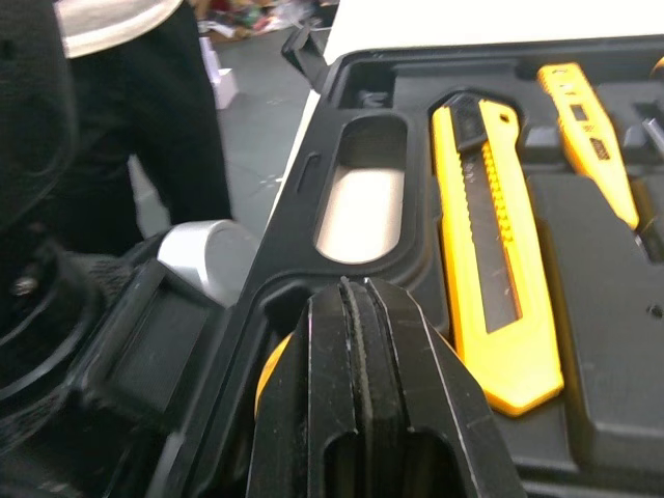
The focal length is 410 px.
Give me the depth of the point at (601, 214).
Answer:
0.129 meters
What's the depth to the point at (620, 311)?
Answer:
0.106 meters
Of the point at (327, 91) and the point at (420, 155), which has the smaller depth?
Answer:
the point at (420, 155)
i need the depth for the point at (300, 256)
Answer:
0.129 meters
Find the distance between the point at (620, 311) and the point at (630, 337).
Answer:
0.008 meters
depth of the point at (204, 94)
Answer:
0.578 meters
Need depth of the point at (630, 337) from the camera.
Answer:
0.100 meters
